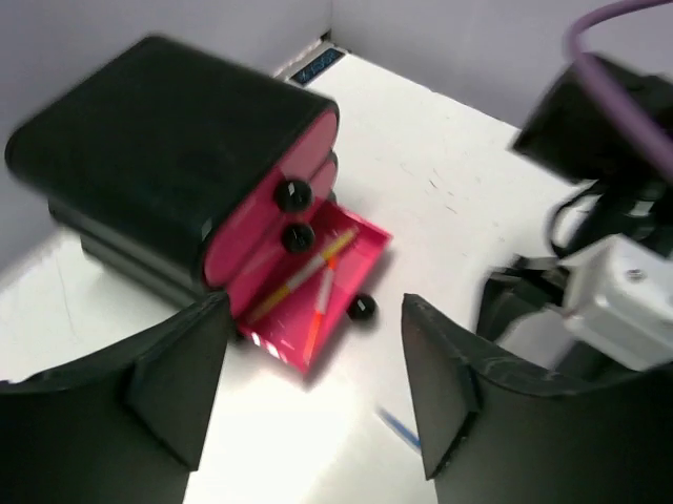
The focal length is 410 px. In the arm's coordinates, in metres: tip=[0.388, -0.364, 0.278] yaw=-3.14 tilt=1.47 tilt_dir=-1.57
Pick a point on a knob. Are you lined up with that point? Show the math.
Knob: at (292, 194)
Spot straight below the gripper: (318, 437)
Offset right in the picture ≈ -0.022 m
Offset up in the picture ≈ 0.141 m
Picture right, in the arm's axes = (cos(yaw), sin(yaw)) = (cos(-3.14), sin(-3.14)) = (-1.000, -0.002)
Picture up, in the arm's axes = (-sin(yaw), cos(yaw)) = (0.002, -1.000)
Move = offset right × picture right + offset up × picture up = -0.022 × (-1.000, -0.002) + 0.141 × (0.002, -1.000) = (0.022, -0.141) m
Target = tip + move = (0.388, -0.364) + (0.022, -0.141) = (0.410, -0.505) m
Distance to move = √(0.022² + (-0.141)²) = 0.143 m
Lined up (within 0.02 m)? 0.143 ≥ 0.02, so no
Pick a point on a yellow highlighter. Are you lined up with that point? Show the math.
Yellow highlighter: at (342, 240)
Spot straight below the gripper: (318, 437)
Offset right in the picture ≈ 0.021 m
Offset up in the picture ≈ 0.193 m
Picture right, in the arm's axes = (cos(yaw), sin(yaw)) = (cos(-3.14), sin(-3.14)) = (-1.000, -0.002)
Picture up, in the arm's axes = (-sin(yaw), cos(yaw)) = (0.002, -1.000)
Move = offset right × picture right + offset up × picture up = 0.021 × (-1.000, -0.002) + 0.193 × (0.002, -1.000) = (-0.021, -0.193) m
Target = tip + move = (0.388, -0.364) + (-0.021, -0.193) = (0.367, -0.557) m
Distance to move = √((-0.021)² + (-0.193)²) = 0.194 m
Lined up (within 0.02 m)? 0.194 ≥ 0.02, so no
